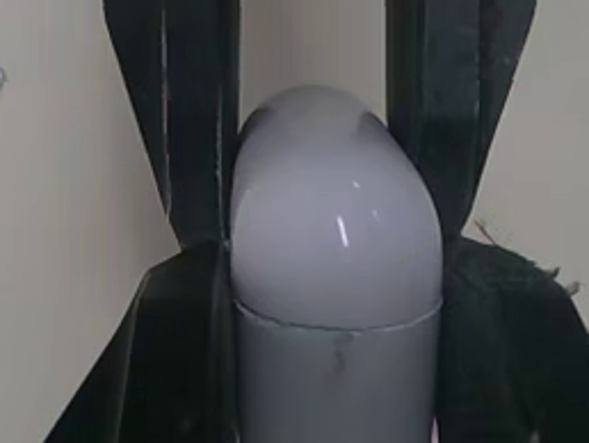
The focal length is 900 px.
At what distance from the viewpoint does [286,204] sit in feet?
0.274

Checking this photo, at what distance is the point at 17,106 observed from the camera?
0.813 feet

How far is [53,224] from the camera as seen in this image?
0.755ft

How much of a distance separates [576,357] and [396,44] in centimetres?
4.8

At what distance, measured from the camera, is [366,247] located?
0.080 meters

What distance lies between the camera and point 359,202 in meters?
0.082

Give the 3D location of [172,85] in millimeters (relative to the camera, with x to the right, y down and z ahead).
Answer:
(-14, -15, 98)

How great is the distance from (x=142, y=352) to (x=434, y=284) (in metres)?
0.027

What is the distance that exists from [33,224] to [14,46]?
59 millimetres

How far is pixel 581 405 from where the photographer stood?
0.225 ft

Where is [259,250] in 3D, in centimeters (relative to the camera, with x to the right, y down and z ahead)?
(-0.3, 0.2, 8.3)

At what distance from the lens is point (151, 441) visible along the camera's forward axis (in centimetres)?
6.8

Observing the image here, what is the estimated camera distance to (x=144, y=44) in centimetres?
9.7

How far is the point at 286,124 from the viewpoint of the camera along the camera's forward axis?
94 mm

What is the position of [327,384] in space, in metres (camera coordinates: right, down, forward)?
(0.003, 0.014, 0.080)
